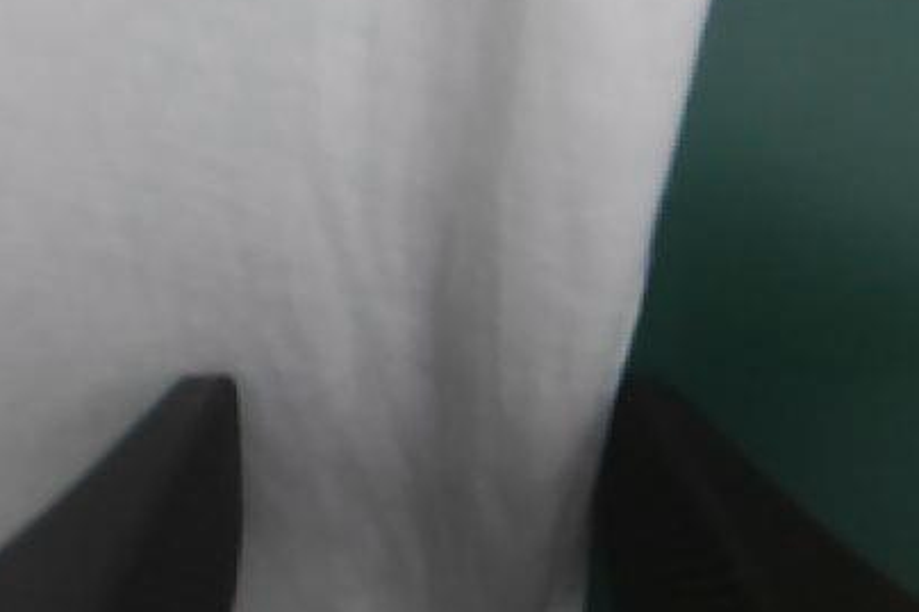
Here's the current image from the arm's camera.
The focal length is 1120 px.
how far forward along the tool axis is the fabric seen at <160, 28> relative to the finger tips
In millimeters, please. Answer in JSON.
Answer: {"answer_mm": 10}
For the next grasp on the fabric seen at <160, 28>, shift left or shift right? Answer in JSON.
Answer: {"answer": "left"}
